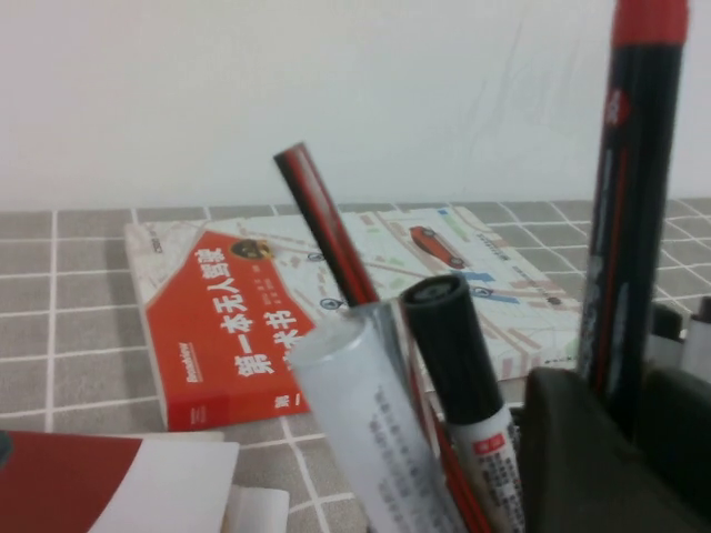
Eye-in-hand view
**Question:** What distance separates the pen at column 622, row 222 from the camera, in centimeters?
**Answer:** around 10.0cm

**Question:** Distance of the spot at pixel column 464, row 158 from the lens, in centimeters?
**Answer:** around 55.5cm

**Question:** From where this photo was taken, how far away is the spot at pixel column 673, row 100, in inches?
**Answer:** around 3.7in

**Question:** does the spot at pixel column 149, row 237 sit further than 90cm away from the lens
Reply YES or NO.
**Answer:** NO

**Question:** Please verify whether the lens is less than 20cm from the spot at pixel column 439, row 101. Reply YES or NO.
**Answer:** NO

